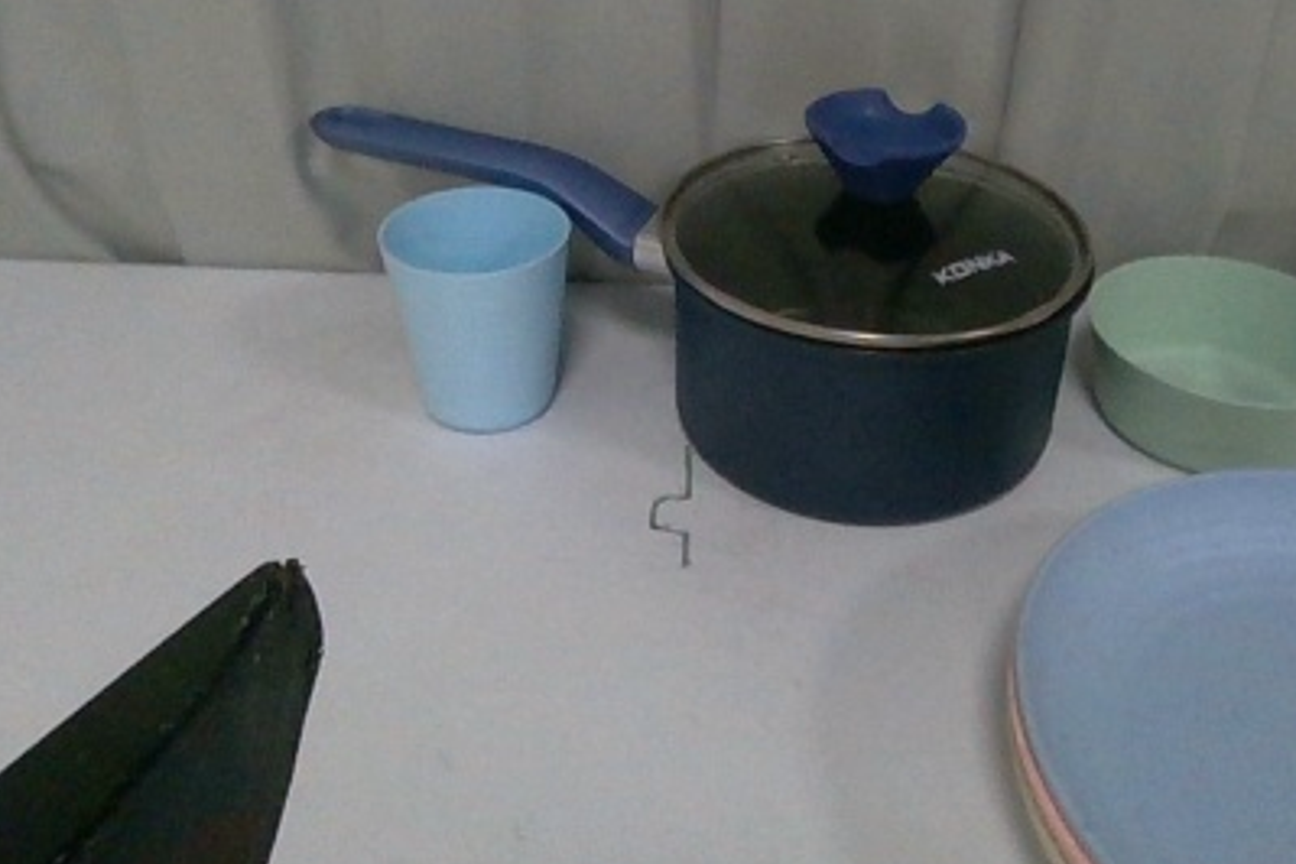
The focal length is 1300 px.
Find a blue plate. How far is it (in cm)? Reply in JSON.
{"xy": [1196, 625], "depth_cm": 44.3}
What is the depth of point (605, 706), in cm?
42.1
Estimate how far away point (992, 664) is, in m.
0.44
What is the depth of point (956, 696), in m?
0.43
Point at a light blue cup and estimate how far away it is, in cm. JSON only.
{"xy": [459, 300], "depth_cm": 50.0}
